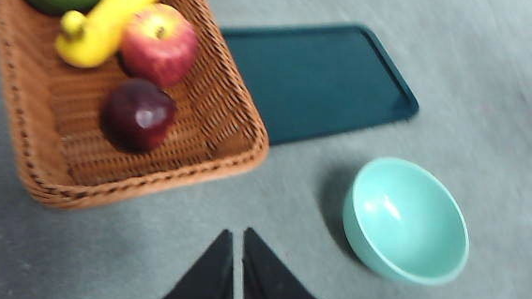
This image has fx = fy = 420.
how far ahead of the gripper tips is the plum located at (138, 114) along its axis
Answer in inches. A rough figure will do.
9
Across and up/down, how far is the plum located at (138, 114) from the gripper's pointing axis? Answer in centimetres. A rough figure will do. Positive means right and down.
-8, 3
